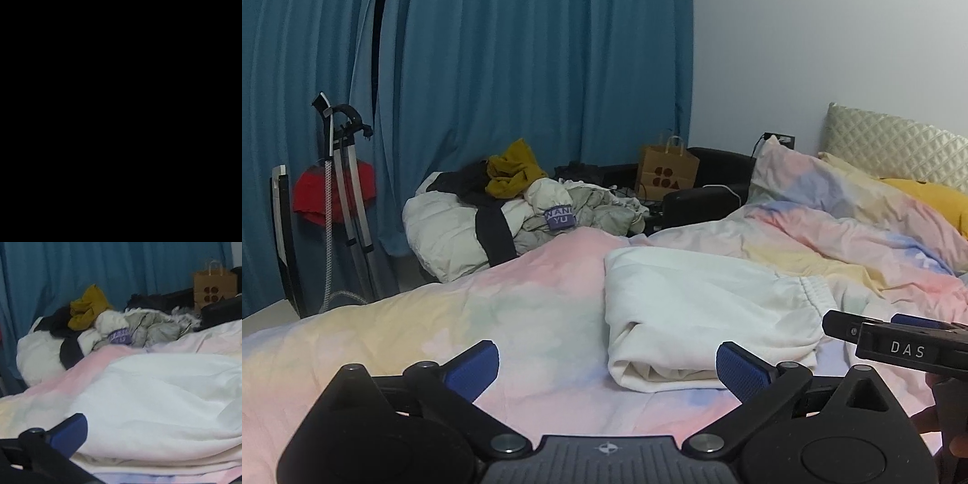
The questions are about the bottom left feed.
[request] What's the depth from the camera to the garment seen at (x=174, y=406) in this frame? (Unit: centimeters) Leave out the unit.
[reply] 36.1
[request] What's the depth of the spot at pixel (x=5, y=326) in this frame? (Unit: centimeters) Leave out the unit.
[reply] 150.9
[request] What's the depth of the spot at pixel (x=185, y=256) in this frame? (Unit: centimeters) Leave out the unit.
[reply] 168.0
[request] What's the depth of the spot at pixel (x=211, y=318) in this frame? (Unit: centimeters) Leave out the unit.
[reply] 107.0
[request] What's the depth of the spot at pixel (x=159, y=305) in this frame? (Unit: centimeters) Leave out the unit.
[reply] 148.3
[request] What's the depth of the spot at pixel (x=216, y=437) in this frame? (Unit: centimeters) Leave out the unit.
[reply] 27.9
